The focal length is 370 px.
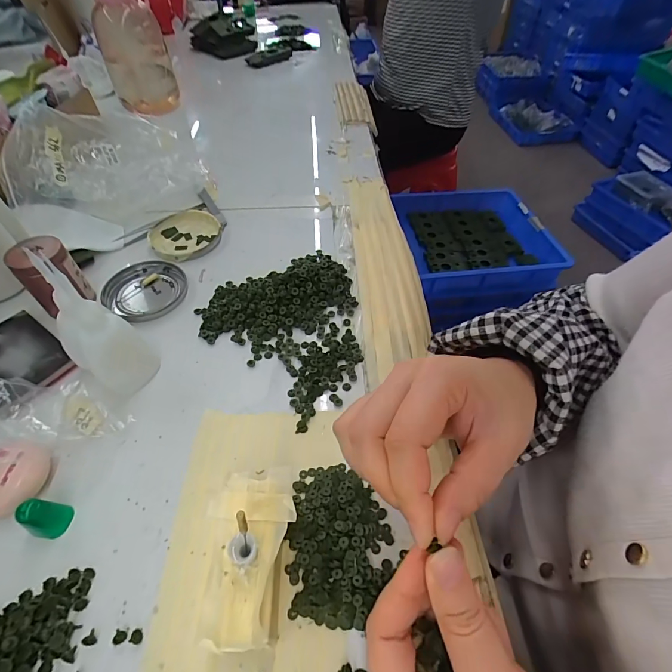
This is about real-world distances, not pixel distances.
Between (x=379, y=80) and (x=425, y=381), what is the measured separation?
4.175 feet

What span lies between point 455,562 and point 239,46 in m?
1.12

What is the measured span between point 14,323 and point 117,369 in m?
0.15

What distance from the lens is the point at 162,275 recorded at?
15.16 inches

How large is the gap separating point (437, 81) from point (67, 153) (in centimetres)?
111.1

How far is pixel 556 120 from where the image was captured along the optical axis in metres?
2.26

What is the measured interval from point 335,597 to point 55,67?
682 mm

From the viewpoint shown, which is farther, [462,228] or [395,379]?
[462,228]

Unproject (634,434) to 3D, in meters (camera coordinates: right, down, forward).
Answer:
(0.163, 0.054, 0.207)

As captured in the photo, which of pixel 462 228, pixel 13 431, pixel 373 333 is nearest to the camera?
pixel 13 431

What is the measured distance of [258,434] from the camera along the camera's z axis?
27.7 centimetres

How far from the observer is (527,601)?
0.903ft

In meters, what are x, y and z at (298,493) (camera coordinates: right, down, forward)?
(-0.026, 0.107, 0.249)

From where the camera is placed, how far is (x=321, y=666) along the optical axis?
0.19 m

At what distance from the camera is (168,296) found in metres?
0.37

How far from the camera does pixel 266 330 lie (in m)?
0.33

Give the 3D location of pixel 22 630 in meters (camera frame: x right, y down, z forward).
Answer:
(-0.167, 0.157, 0.190)

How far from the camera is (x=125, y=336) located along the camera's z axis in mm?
275

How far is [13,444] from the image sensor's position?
0.797 feet

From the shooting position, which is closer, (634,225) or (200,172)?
(200,172)

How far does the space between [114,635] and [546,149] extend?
280.3 cm

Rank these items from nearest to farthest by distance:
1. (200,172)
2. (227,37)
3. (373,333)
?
1. (373,333)
2. (200,172)
3. (227,37)
